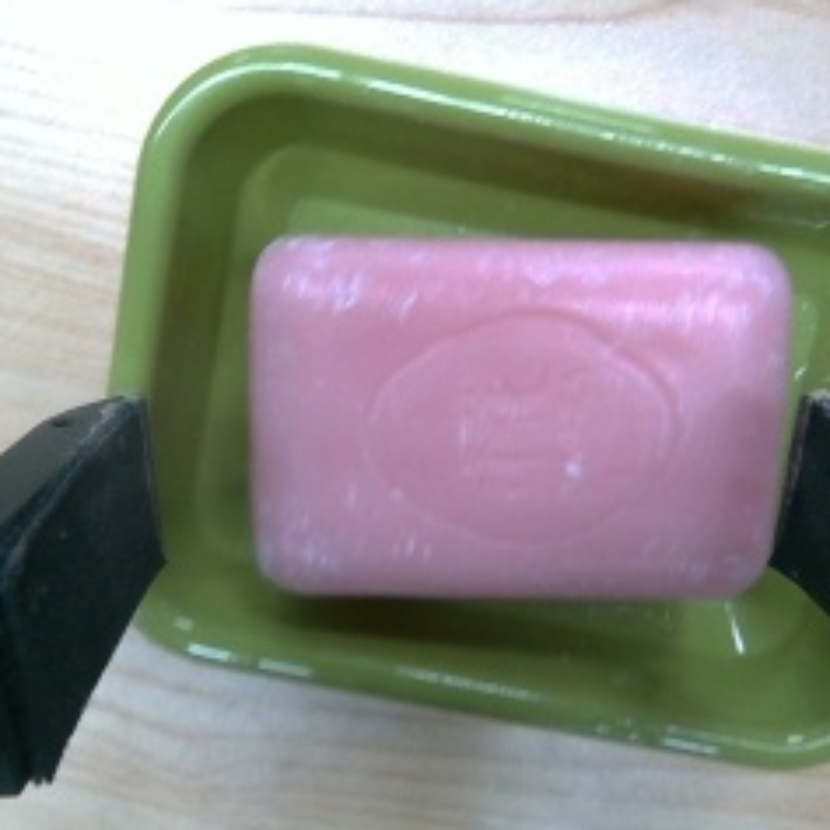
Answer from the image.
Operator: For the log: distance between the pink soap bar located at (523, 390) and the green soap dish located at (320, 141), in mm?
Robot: 52mm
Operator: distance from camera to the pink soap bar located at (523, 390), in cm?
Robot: 9.7cm
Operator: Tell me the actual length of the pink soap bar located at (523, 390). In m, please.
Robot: 0.065m
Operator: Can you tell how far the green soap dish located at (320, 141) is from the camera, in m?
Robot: 0.117m
